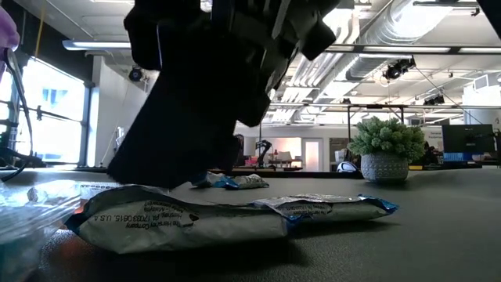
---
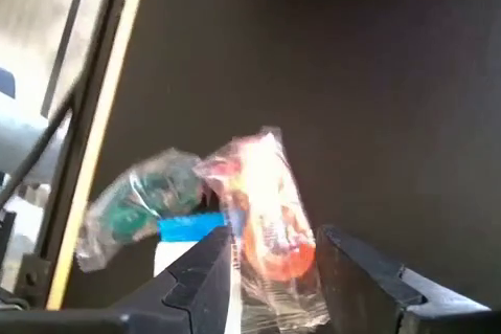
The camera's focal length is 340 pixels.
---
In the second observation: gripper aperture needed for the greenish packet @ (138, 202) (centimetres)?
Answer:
2.8
